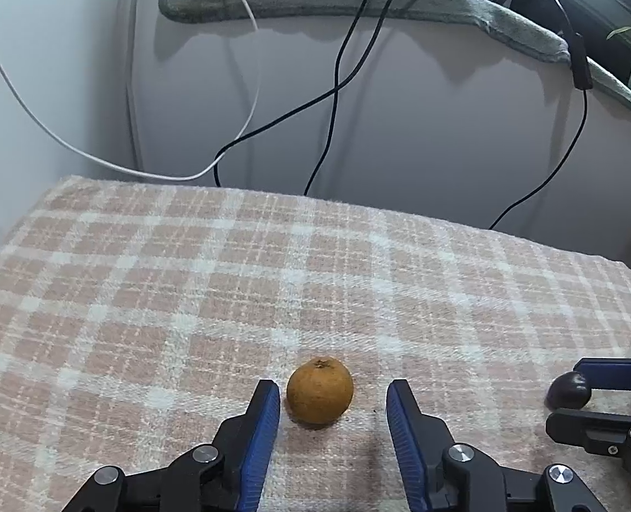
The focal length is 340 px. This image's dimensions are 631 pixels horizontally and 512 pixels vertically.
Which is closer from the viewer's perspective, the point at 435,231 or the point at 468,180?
the point at 435,231

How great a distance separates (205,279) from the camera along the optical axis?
0.169 metres

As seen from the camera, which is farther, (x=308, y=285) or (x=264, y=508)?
(x=308, y=285)

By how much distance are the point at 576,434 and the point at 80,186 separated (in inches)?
13.95

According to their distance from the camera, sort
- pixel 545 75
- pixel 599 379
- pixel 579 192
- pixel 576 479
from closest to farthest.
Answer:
pixel 576 479, pixel 599 379, pixel 545 75, pixel 579 192

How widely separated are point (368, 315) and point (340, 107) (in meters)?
0.262

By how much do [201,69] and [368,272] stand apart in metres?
0.290

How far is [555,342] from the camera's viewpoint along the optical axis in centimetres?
17.2

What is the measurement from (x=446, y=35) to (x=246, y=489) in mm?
386

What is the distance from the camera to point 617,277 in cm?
25.1

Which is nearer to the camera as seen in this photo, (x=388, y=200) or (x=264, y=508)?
(x=264, y=508)

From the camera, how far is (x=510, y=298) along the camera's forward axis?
0.642 feet

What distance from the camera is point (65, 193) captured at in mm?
212

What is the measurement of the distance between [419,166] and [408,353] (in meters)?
0.289

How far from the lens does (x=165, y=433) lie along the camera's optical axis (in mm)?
109

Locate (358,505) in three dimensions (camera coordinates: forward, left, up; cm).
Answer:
(9.9, -1.5, -8.9)

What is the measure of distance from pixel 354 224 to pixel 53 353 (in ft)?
0.623

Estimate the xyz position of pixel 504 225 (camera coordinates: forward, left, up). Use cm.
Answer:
(42.8, -26.5, 5.0)

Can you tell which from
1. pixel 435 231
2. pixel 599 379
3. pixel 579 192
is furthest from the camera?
pixel 579 192

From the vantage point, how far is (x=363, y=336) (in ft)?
0.515

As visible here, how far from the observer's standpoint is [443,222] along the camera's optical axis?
24.9cm

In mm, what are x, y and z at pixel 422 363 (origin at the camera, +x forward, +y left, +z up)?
(150, -51, -50)

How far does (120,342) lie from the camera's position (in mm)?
134
